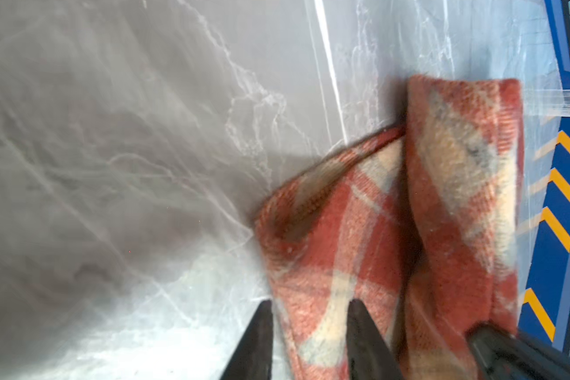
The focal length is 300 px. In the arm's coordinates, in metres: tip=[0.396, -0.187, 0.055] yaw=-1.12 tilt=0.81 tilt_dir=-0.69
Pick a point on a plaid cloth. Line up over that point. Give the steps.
Plaid cloth: pixel (389, 229)
Spot straight below the gripper: (240, 266)
Error right in the image ≈ 0.084 m
Error up in the image ≈ -0.005 m (measured in the arm's xy plane; from this camera angle, the point appears above the landing spot)
Image right, in the arm's axes = (cos(yaw), sin(yaw)) = (cos(-1.12), sin(-1.12)) = (0.436, -0.900)
Image up, in the arm's axes = (-sin(yaw), cos(yaw)) = (0.900, 0.436)
Move = error right × image right + error up × image up = 0.084 × (0.436, -0.900) + (-0.005) × (0.900, 0.436) = (0.032, -0.078) m
New position = tip + move = (0.396, -0.187) + (0.032, -0.078) = (0.428, -0.265) m
Distance to move = √(0.032² + (-0.078)²) = 0.084 m
Lined up already (within 0.02 m)? 0.084 ≥ 0.02, so no
